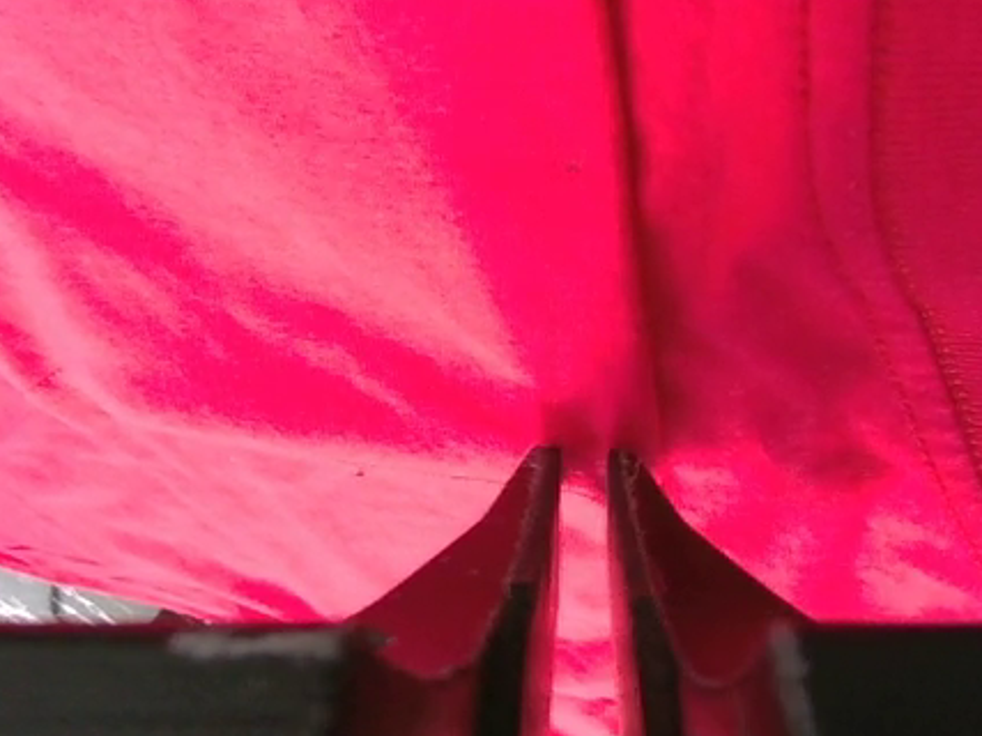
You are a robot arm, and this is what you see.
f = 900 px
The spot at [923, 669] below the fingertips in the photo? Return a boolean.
true
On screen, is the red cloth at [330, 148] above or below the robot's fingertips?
above
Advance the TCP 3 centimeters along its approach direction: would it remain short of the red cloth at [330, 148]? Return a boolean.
false
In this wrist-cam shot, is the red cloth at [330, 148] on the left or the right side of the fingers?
left
